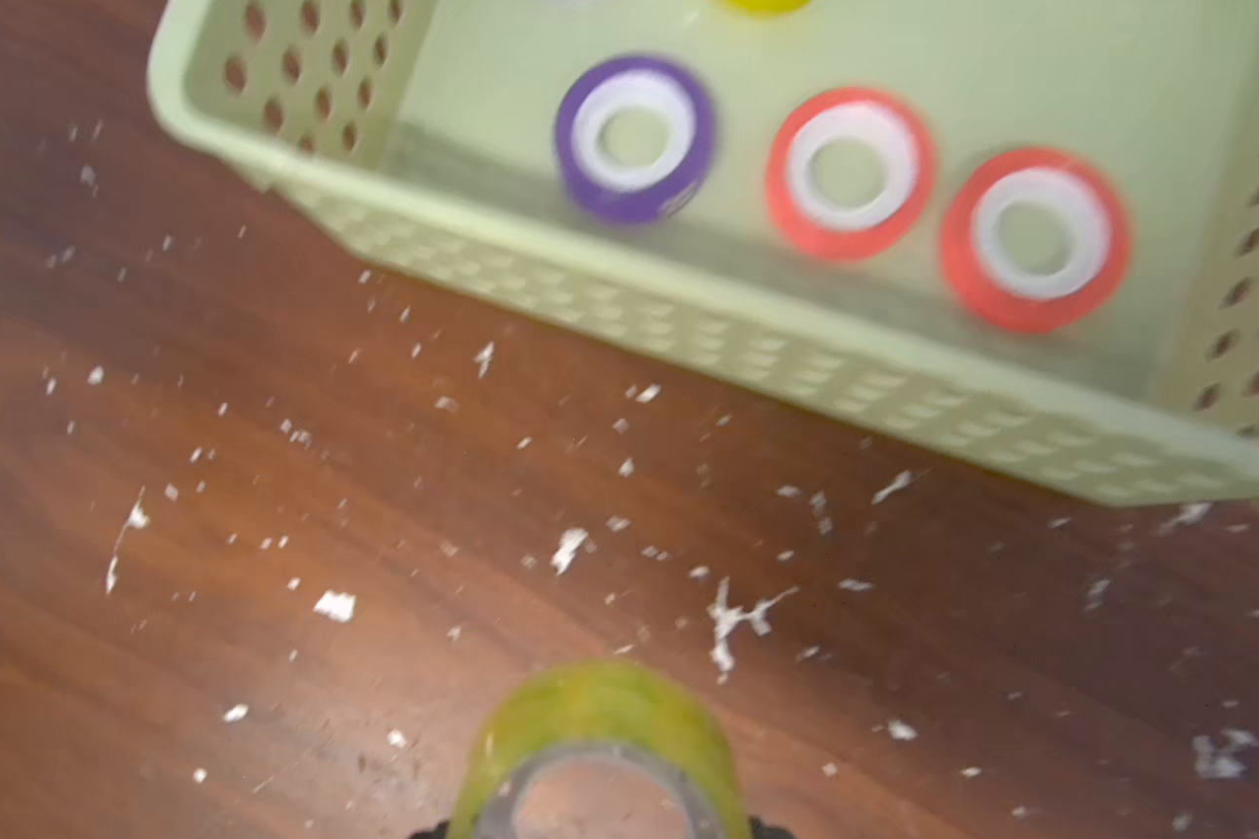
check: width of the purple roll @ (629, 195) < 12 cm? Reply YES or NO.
YES.
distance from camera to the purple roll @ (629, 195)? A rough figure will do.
Its depth is about 23 cm.
